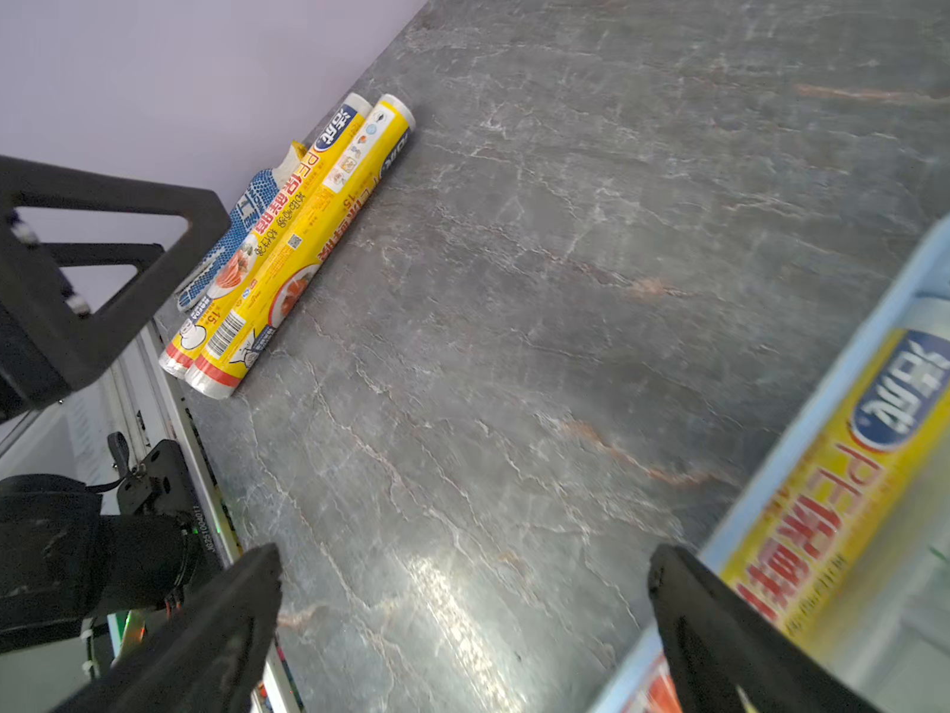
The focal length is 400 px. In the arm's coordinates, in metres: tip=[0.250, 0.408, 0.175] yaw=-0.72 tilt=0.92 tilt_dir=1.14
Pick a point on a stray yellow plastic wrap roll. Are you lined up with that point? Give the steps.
Stray yellow plastic wrap roll: at (298, 254)
Where the gripper would land if lowered vertically: (558, 553)
Error right in the picture ≈ -0.198 m
Error up in the picture ≈ 0.218 m
Picture right, in the arm's axes = (cos(yaw), sin(yaw)) = (cos(-0.72), sin(-0.72)) = (0.752, -0.659)
Picture up, in the arm's axes = (-sin(yaw), cos(yaw)) = (0.659, 0.752)
Move = error right * picture right + error up * picture up = -0.198 * (0.752, -0.659) + 0.218 * (0.659, 0.752) = (-0.005, 0.294) m
New position = tip + move = (0.250, 0.408) + (-0.005, 0.294) = (0.245, 0.702) m
Length of the move = sqrt((-0.005)^2 + 0.294^2) = 0.294 m
Lined up (within 0.02 m)? 0.294 >= 0.02, so no
